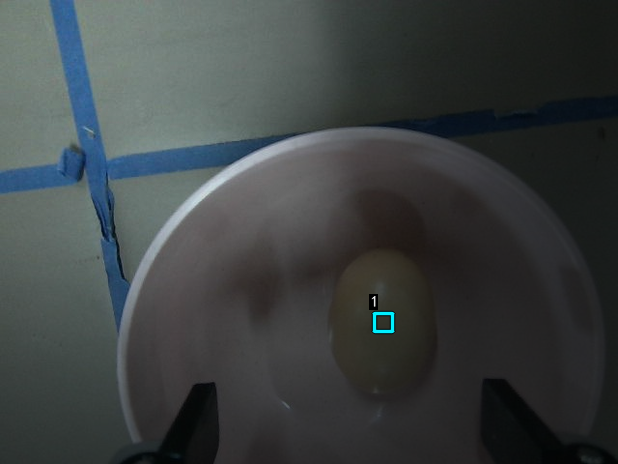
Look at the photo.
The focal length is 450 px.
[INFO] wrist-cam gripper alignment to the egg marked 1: right by 0.015 m and up by 0.023 m
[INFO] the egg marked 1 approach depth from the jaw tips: 0.010 m
